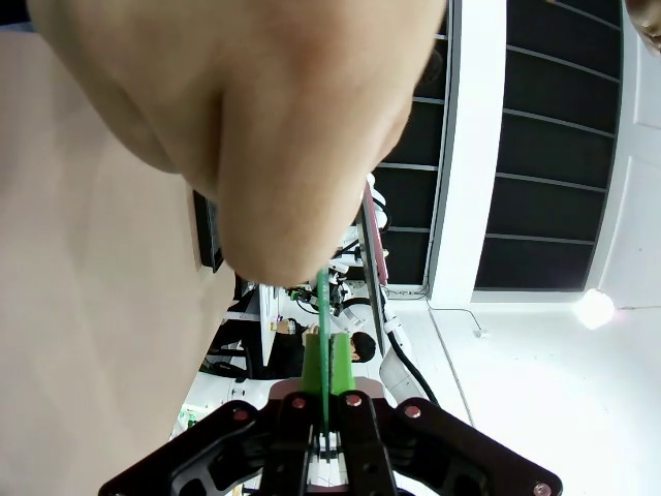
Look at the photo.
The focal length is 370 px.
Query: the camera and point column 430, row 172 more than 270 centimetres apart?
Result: yes
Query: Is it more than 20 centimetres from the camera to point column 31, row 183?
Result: yes
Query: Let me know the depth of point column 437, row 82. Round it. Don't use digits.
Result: four hundred twenty-six centimetres
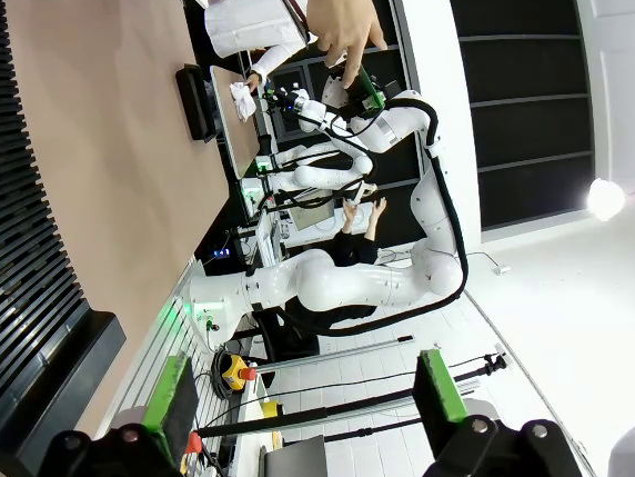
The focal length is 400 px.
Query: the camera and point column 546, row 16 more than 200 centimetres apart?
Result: yes
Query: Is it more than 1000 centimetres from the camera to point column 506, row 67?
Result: no
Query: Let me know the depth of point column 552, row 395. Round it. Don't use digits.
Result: two hundred eighty-eight centimetres
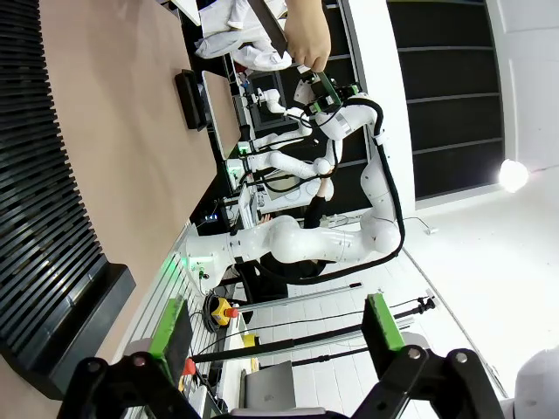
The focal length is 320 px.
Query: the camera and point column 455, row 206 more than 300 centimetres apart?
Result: yes
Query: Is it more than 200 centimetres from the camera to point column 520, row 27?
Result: yes
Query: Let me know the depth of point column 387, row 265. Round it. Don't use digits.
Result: four hundred twenty-seven centimetres
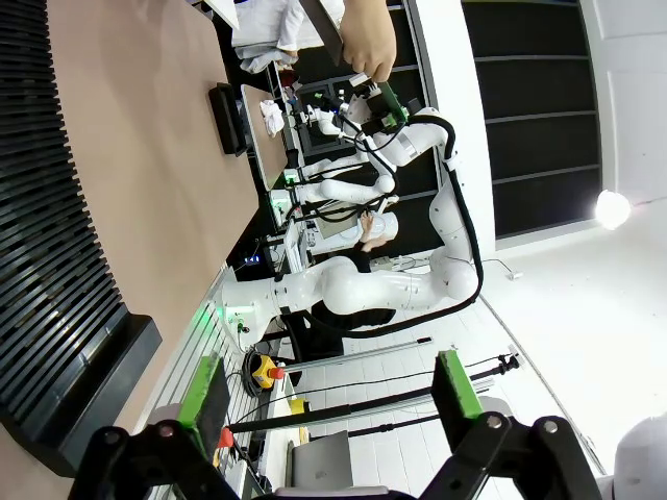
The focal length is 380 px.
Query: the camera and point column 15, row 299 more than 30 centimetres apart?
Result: no
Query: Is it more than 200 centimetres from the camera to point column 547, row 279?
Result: yes
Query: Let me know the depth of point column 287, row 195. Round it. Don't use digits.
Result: two hundred twenty centimetres
